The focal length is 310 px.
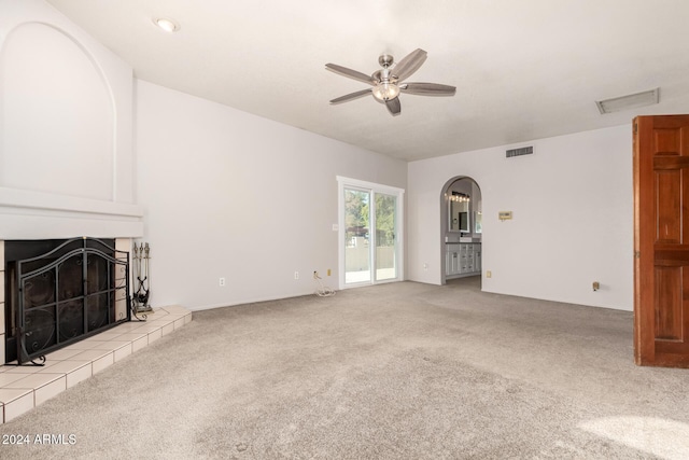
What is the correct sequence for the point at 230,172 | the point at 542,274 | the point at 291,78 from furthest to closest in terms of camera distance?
1. the point at 542,274
2. the point at 230,172
3. the point at 291,78

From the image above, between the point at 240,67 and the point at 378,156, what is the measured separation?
384 cm

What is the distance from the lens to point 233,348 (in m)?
2.77

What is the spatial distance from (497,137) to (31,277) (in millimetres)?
6165

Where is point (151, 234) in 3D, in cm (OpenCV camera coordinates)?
(-227, 5, 366)

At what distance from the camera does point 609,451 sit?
1463 mm

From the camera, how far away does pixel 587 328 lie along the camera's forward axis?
3.56m

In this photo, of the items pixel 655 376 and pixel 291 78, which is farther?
pixel 291 78

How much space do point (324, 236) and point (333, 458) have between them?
4251mm

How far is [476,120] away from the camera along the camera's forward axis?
462cm

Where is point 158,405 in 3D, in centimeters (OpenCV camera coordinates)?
(-109, 103, 183)

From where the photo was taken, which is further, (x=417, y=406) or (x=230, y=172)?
(x=230, y=172)

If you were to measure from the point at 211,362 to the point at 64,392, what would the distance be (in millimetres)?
871

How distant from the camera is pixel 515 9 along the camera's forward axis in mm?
2363

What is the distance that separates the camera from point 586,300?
4941 mm

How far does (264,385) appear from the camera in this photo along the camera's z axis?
2.09m

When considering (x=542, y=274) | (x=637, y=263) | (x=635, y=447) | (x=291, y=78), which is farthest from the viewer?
(x=542, y=274)

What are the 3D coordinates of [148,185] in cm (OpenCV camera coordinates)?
(-231, -52, 366)

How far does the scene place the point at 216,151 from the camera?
424cm

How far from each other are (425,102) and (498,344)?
2980mm

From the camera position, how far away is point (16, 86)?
2240 mm

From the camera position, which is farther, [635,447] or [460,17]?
[460,17]

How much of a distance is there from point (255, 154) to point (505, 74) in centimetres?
336
